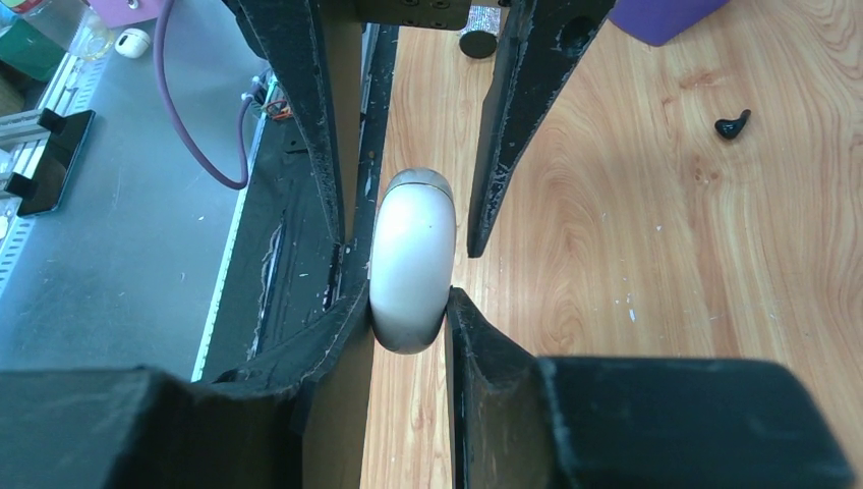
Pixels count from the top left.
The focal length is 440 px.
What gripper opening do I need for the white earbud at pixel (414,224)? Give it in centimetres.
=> 2.1
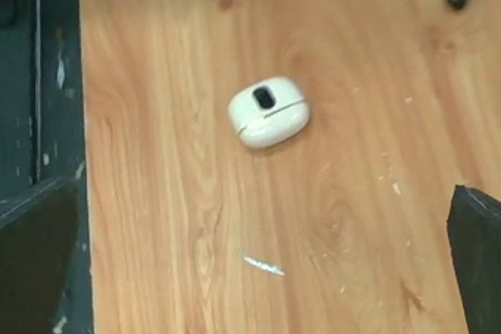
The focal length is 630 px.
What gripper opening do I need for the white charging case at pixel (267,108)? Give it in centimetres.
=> 5.3
